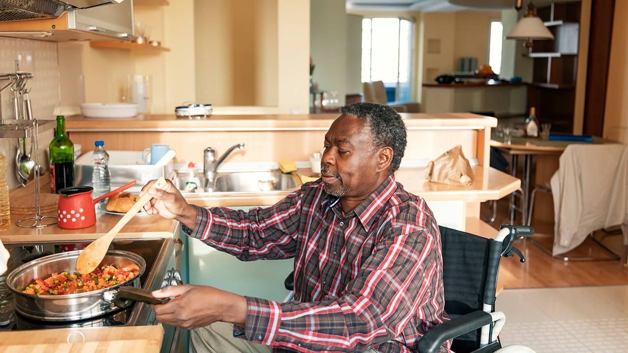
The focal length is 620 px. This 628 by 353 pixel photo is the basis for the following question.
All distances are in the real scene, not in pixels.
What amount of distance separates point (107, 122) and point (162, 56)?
6.46ft

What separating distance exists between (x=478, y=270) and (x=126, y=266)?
998 mm

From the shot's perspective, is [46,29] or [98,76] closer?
[46,29]

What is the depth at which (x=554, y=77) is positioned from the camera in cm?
805

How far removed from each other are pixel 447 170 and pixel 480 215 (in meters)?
3.26

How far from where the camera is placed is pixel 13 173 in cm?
246

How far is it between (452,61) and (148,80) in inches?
361

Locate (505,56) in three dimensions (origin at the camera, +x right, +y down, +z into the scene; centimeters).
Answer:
(366, -231, 1180)

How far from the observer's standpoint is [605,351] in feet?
10.2

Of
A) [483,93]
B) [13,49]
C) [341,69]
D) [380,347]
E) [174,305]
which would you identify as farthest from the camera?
[483,93]

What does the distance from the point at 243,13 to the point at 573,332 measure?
12.8ft

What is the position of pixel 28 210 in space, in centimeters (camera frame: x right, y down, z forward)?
(-103, 12, 221)

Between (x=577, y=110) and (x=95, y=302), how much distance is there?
637 centimetres

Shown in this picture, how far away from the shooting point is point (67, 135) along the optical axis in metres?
3.03

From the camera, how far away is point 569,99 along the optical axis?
7.77m

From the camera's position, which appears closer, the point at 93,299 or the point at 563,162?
the point at 93,299

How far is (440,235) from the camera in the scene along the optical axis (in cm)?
193

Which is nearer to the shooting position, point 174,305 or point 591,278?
point 174,305

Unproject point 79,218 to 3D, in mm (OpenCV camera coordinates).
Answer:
(-778, 139, 2039)

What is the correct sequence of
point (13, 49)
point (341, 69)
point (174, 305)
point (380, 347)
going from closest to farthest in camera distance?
point (174, 305) → point (380, 347) → point (13, 49) → point (341, 69)

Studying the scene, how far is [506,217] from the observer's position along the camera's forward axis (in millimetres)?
5707

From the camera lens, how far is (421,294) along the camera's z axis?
143cm

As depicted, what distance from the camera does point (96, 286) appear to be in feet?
4.87
